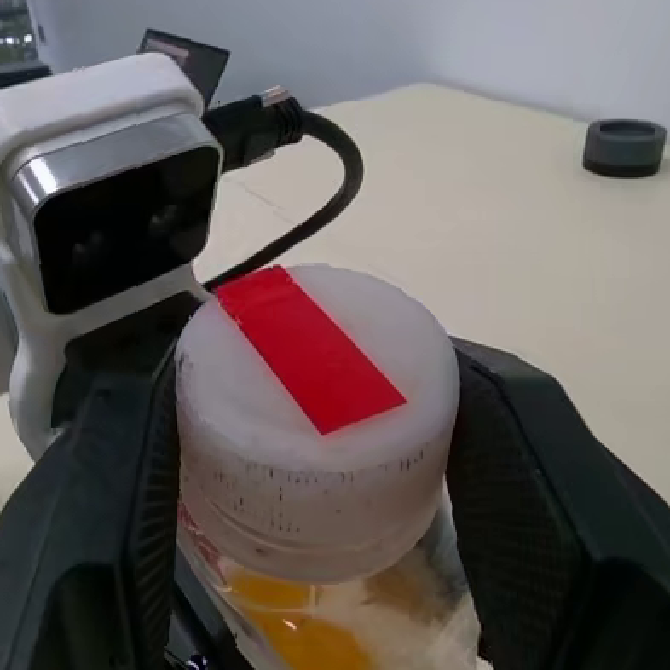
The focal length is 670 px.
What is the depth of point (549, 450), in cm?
6.8
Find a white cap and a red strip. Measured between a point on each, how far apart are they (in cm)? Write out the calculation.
White cap: pixel (304, 505), depth ~ 8.0 cm
Red strip: pixel (323, 369), depth ~ 8.7 cm
Gap in the image plane ~ 1.6 cm
Depth gap = 8.7 - 8.0 = 0.7 cm
Straight-line distance = sqrt(gap in the image plane**2 + depth gap**2) = sqrt(1.6**2 + 0.7**2) = 1.7 cm
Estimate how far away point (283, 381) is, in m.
0.086
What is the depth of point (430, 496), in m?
0.085
